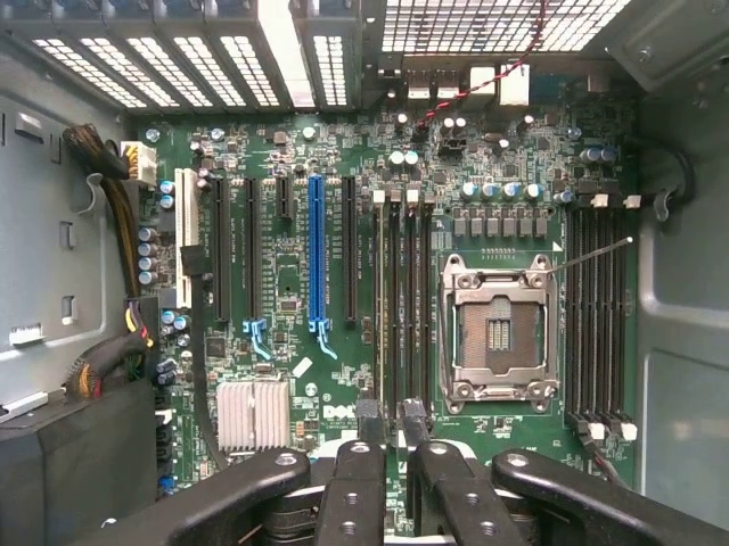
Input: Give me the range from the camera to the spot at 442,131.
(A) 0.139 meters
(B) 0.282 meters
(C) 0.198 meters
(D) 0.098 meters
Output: B
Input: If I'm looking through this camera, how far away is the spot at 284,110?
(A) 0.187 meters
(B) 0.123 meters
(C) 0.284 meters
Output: C
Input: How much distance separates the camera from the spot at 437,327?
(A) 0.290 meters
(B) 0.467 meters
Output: A
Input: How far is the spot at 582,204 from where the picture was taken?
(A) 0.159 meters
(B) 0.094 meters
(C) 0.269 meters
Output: C
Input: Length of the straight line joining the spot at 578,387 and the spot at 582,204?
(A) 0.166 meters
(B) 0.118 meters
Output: B
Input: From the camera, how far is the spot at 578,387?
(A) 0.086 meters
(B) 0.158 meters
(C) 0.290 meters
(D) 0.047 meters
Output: C
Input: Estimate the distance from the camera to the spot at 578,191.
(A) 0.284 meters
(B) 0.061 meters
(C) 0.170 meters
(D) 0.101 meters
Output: A
